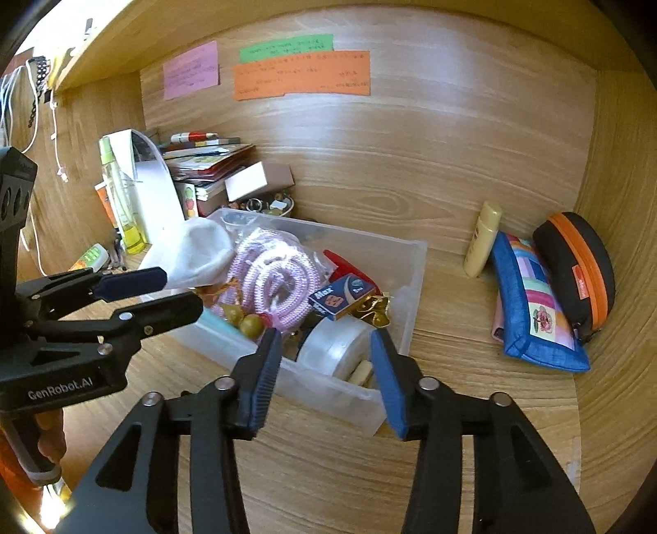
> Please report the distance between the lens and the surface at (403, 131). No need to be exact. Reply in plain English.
The camera is 11 inches from the surface at (403, 131).
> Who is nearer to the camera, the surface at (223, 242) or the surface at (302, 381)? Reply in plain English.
The surface at (302, 381) is nearer.
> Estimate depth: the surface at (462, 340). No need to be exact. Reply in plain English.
Depth: 9 inches.
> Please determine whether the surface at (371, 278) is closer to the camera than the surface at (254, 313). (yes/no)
No.
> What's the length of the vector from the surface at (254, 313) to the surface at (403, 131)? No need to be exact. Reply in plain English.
11 inches or so.
